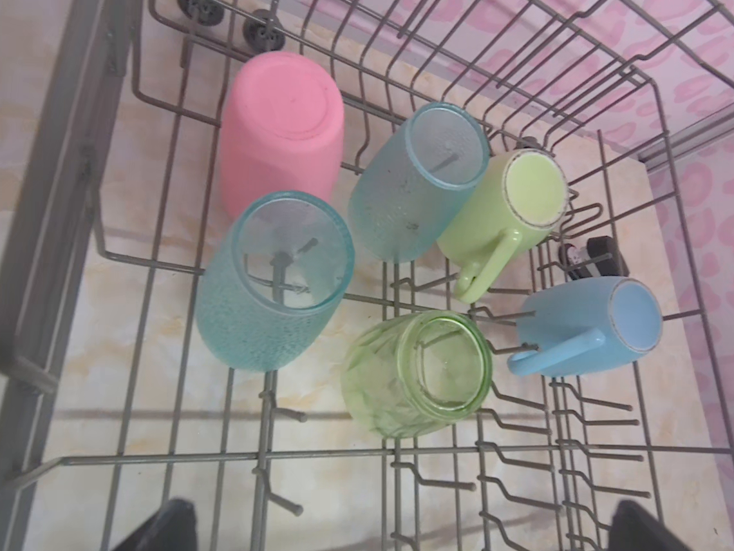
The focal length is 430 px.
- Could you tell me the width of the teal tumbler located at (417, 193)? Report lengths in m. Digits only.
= 0.065
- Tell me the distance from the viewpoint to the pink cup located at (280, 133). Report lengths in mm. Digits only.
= 223
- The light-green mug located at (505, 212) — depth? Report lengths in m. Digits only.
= 0.311
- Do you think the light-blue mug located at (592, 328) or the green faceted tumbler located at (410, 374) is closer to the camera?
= green faceted tumbler
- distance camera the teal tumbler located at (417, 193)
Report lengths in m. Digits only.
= 0.274
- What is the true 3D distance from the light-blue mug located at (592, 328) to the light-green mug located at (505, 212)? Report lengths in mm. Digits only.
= 117
